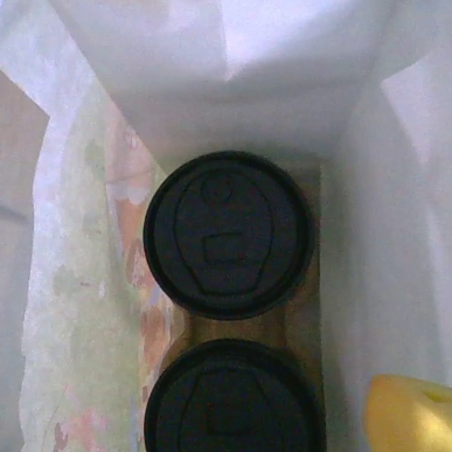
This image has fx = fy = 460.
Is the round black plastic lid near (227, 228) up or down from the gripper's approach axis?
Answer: Down
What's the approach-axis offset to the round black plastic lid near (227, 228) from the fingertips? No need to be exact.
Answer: About 14 cm
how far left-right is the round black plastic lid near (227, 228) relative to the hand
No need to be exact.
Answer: Right by 3 cm
